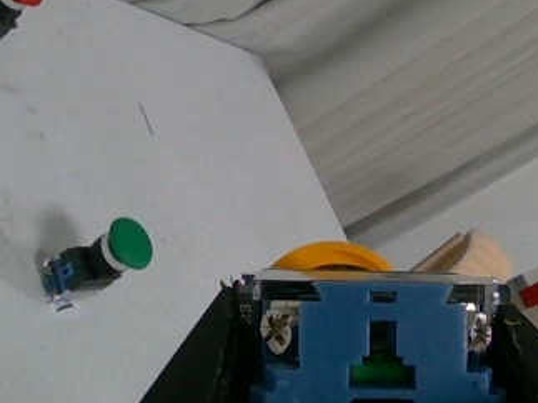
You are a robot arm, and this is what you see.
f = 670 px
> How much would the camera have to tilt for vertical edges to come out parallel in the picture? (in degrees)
24 deg
